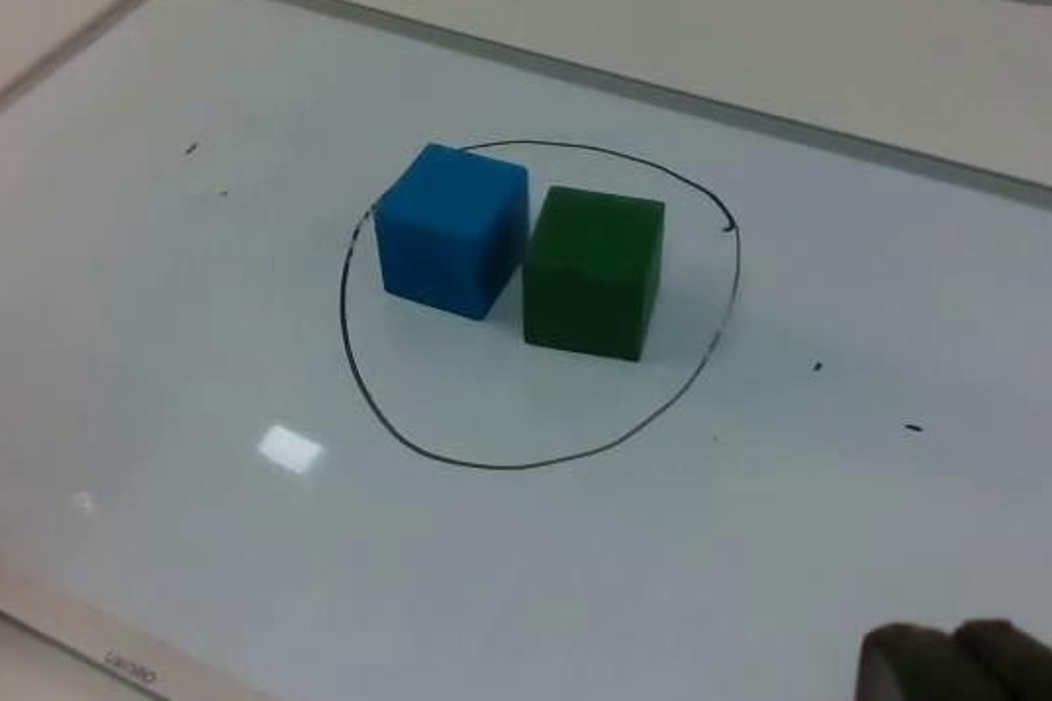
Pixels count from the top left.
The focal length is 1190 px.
Kindly provide the distance between the blue cube near 451,218 and the dark green matte cube near 596,251. [centimeters]

About 6.3 cm apart.

how far away is the dark green matte cube near 596,251 from the camera in this shot
[centimeters]

I'd say 47.6 cm.

The dark green matte cube near 596,251: how wide, in centimeters?

roughly 5.5 cm

